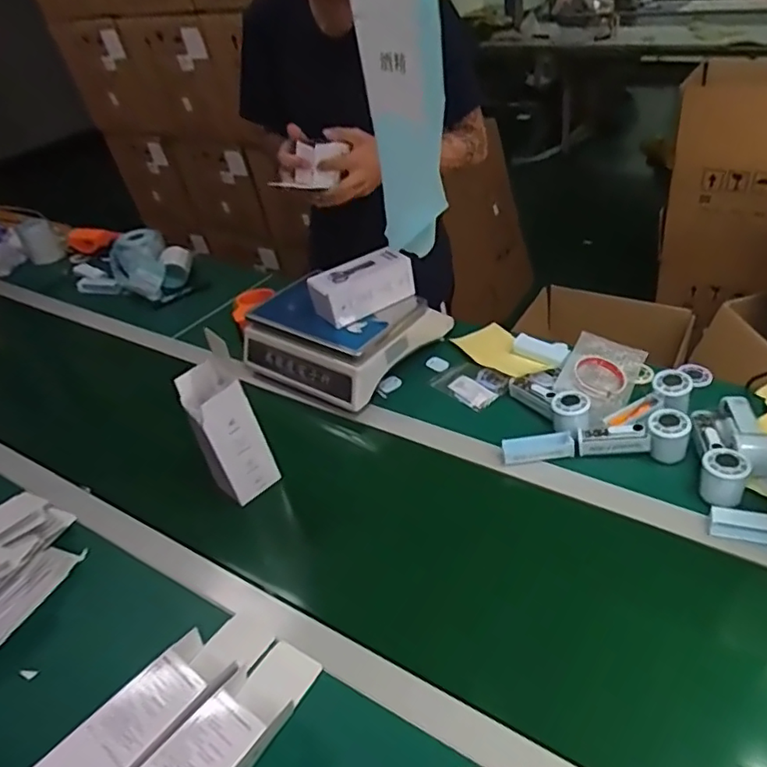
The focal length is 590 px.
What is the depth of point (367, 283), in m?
0.99
